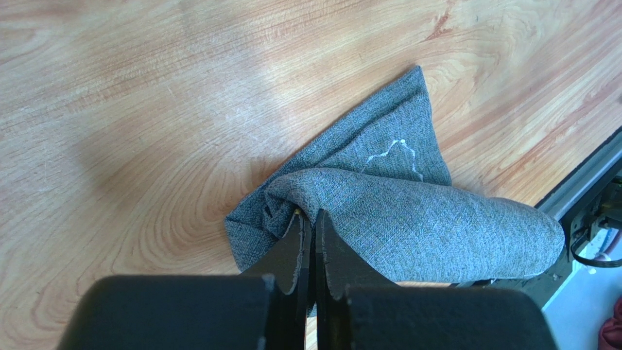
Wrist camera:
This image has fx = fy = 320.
**Question:** So how far away from us is the spot at 488,73 in this picture? A rough figure will do.
**Answer:** 228 millimetres

**Question:** How far from the spot at 414,195 is the spot at 385,183? A rough figure will do.
**Answer:** 18 millimetres

**Question:** The spot at 211,230 and the spot at 385,183: which one is nearer to the camera?
**Answer:** the spot at 211,230

**Question:** If I'm looking through this camera, how far away is the spot at 188,224? A rough figure will do.
**Answer:** 141 millimetres

**Question:** How far from the spot at 211,230 is the spot at 521,92? A rough figure will do.
**Answer:** 262 millimetres

**Question:** Please tell me the depth of the spot at 590,118 as seen from the camera. A rough figure will do.
**Answer:** 341 millimetres

**Question:** distance camera the spot at 521,92
A rough figure will do.
**Answer:** 257 millimetres

**Question:** Is the spot at 414,195 in excess of 130 millimetres from the lens?
**Answer:** yep

